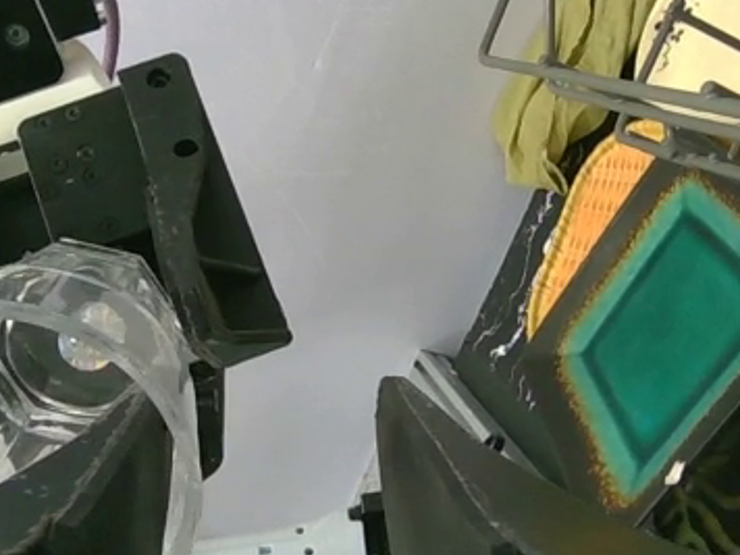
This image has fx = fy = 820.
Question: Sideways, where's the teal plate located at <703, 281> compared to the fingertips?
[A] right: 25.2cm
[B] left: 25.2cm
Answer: A

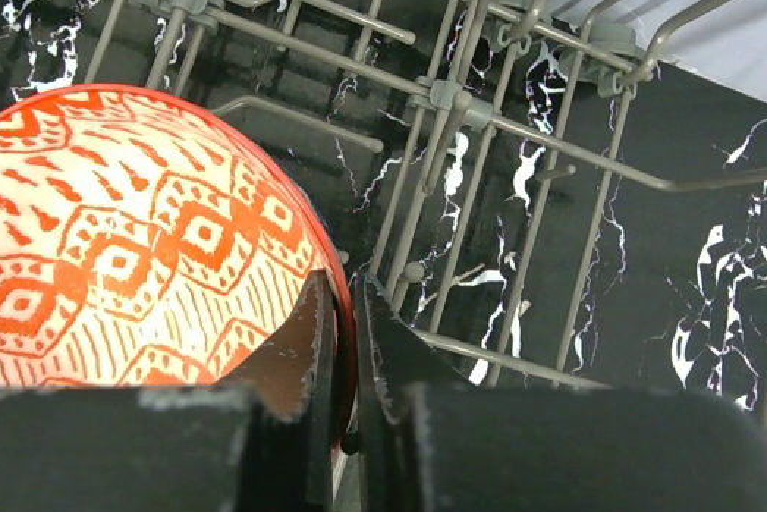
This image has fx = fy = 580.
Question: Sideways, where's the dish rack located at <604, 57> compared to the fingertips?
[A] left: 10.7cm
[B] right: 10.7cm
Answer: B

